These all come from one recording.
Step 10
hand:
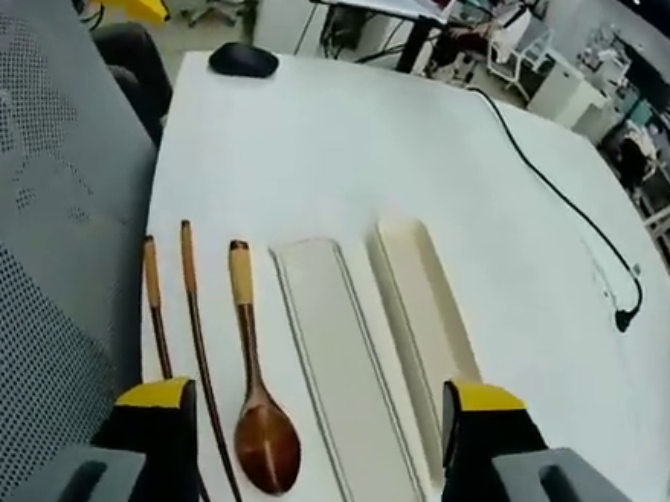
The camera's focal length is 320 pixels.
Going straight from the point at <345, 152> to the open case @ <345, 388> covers 0.249 m.
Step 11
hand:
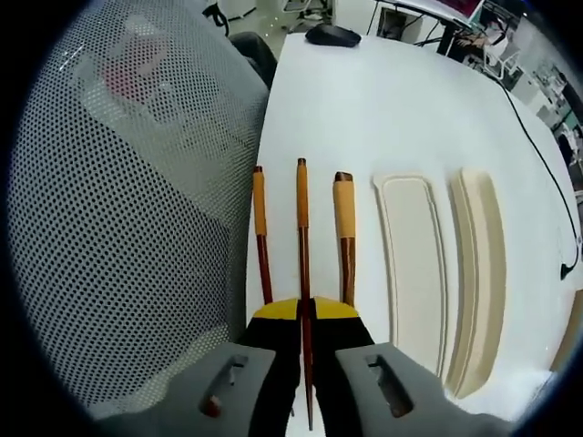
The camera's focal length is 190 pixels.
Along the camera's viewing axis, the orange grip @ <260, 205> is 0.155 m out.
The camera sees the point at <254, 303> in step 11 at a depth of 0.135 m.
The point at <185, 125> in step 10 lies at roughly 0.307 m from the camera.
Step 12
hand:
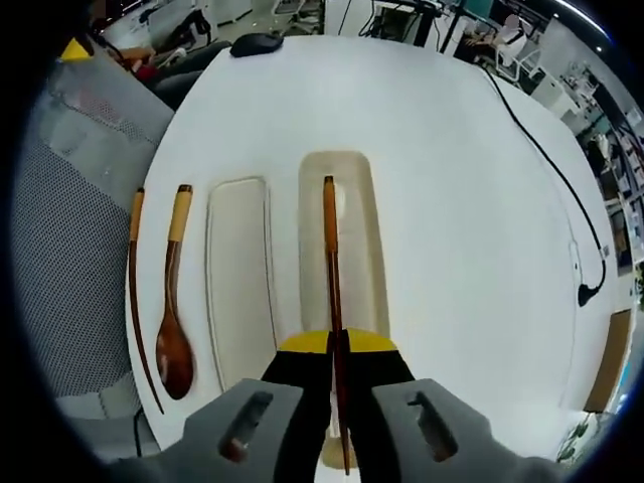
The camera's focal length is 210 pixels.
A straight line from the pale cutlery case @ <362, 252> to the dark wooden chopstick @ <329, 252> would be 0.023 m long.
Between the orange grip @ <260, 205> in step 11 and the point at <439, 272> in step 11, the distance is 0.164 m.
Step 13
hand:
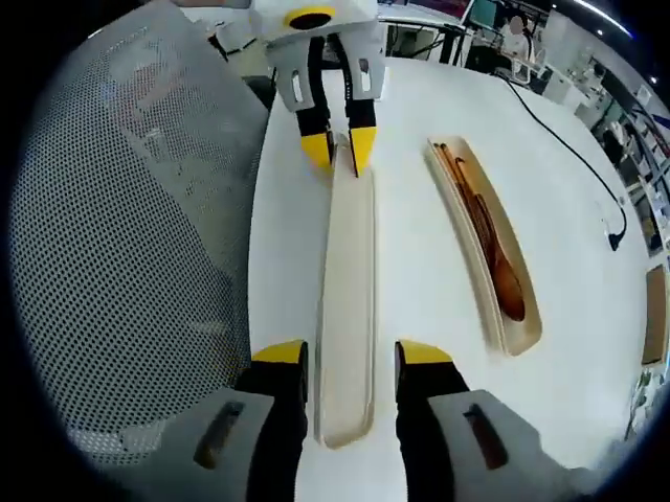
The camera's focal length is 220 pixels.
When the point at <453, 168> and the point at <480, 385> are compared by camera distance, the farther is the point at <453, 168>.
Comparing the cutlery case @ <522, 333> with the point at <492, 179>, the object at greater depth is the point at <492, 179>.
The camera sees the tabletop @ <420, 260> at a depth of 0.178 m.
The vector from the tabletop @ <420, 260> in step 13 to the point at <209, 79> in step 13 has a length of 0.299 m.
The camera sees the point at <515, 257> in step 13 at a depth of 0.160 m.
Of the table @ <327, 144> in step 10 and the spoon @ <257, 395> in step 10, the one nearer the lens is the spoon.
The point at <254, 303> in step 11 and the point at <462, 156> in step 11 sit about 0.265 m from each other.
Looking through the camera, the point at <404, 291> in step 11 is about 0.127 m away.
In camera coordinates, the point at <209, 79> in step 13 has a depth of 0.163 m.
